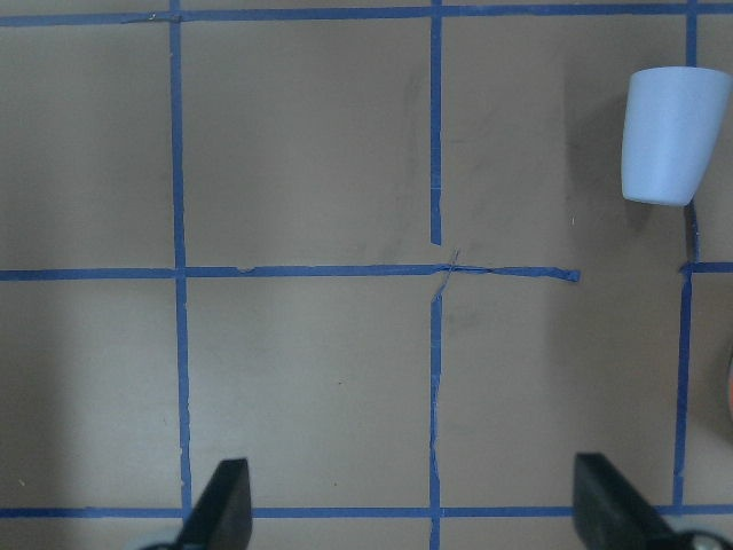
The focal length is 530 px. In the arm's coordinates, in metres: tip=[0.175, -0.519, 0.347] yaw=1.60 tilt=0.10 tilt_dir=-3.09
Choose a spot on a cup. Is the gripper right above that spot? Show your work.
Cup: at (676, 108)
Where the gripper would land: (386, 335)
Gap right in the image ≈ 0.236 m
Gap up in the image ≈ 0.188 m
Image right, in the arm's axes = (cos(yaw), sin(yaw)) = (cos(1.60), sin(1.60)) = (-0.029, 1.000)
Image up, in the arm's axes = (-sin(yaw), cos(yaw)) = (-1.000, -0.029)
Move = gap right × image right + gap up × image up = 0.236 × (-0.029, 1.000) + 0.188 × (-1.000, -0.029) = (-0.195, 0.231) m
New position = tip + move = (0.175, -0.519) + (-0.195, 0.231) = (-0.020, -0.288) m
Distance to move = √((-0.195)² + 0.231²) = 0.302 m
Lined up (within 0.02 m)? 0.302 ≥ 0.02, so no
